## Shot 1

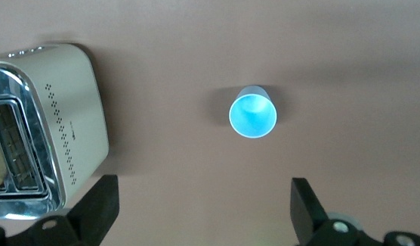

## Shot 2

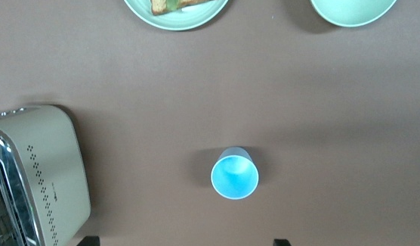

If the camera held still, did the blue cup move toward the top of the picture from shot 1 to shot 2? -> no
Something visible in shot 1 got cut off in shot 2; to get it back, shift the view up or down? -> down
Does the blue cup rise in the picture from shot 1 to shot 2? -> no
